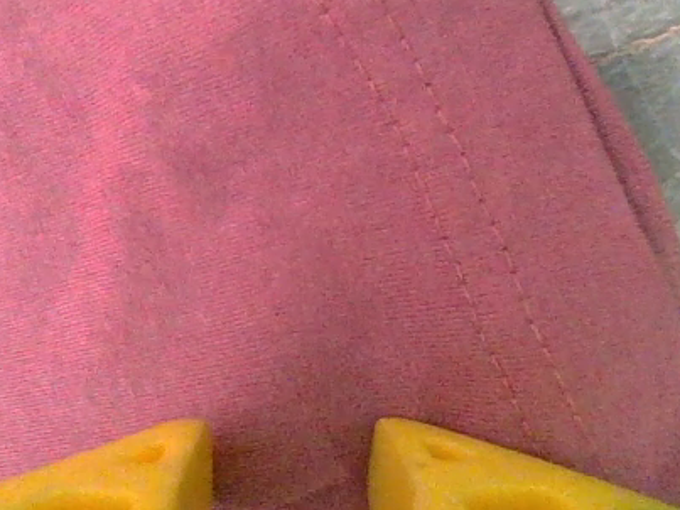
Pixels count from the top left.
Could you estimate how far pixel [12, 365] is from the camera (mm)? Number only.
108
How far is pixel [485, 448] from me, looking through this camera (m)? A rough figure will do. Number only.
0.08
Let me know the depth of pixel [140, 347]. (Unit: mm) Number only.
101
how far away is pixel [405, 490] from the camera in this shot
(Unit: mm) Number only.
77
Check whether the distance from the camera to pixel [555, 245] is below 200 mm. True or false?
True
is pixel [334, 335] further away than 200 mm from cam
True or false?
False
